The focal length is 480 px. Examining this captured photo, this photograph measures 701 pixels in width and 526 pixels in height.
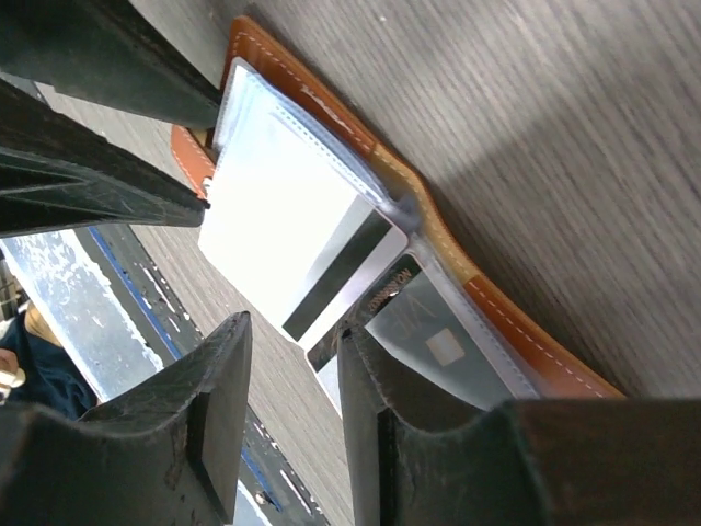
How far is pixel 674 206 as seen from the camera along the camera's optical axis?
9.6 cm

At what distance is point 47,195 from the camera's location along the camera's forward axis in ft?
0.424

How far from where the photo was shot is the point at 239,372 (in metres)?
0.112

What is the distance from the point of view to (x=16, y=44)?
0.130 m

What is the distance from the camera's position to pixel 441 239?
12.9 cm

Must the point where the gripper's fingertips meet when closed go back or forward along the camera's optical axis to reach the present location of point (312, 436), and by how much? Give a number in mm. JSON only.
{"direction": "forward", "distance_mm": 110}

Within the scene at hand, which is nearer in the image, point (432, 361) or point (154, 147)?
point (432, 361)

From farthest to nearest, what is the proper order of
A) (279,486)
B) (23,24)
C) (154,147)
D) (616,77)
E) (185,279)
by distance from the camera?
(279,486) > (185,279) > (154,147) > (23,24) > (616,77)

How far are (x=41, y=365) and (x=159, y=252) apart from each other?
2.865 feet

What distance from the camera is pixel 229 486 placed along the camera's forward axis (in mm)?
98

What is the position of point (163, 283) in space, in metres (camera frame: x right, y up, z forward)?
(-0.119, -0.013, 0.292)

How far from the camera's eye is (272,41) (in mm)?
133

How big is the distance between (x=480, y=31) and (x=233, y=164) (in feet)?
0.279

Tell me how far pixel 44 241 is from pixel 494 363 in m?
0.471

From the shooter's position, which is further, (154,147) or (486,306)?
(154,147)

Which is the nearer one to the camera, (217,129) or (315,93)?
(315,93)

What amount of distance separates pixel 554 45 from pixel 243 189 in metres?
0.098

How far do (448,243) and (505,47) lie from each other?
0.048m

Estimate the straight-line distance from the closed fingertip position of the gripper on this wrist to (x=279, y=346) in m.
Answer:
0.088

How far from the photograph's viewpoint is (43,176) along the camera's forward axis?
11.6 cm

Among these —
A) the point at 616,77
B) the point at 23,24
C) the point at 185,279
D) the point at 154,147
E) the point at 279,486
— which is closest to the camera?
the point at 616,77

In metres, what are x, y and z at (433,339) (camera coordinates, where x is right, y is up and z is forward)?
(0.023, -0.021, 0.135)

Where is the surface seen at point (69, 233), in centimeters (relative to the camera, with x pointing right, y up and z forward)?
(-23.0, 2.4, 36.6)

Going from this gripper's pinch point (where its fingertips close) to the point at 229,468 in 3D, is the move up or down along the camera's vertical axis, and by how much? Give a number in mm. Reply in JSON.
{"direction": "down", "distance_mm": 24}

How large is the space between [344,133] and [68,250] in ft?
1.193

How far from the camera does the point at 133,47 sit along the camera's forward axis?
0.417ft

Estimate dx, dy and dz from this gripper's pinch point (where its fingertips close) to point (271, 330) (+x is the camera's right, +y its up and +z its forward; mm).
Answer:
(-21, -13, 81)
